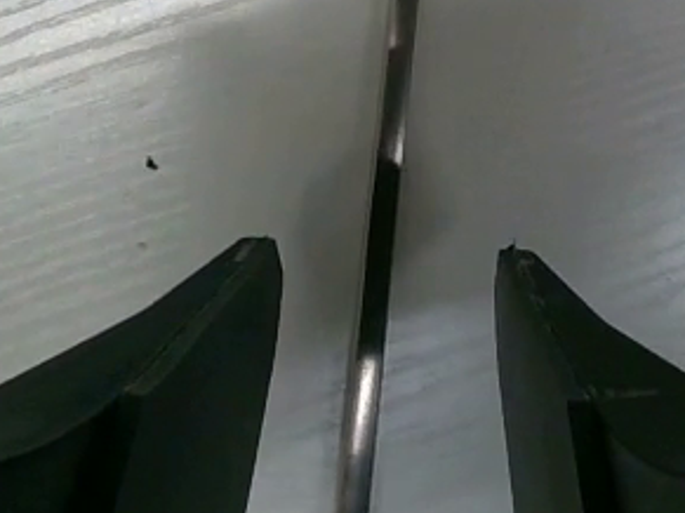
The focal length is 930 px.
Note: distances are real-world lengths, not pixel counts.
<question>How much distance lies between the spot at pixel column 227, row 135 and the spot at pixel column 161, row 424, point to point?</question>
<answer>3.1 inches</answer>
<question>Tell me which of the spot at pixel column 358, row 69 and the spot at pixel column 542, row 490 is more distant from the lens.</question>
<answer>the spot at pixel column 358, row 69</answer>
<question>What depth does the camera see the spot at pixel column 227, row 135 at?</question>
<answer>6.4 inches</answer>
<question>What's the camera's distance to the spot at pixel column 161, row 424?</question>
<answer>3.6 inches</answer>
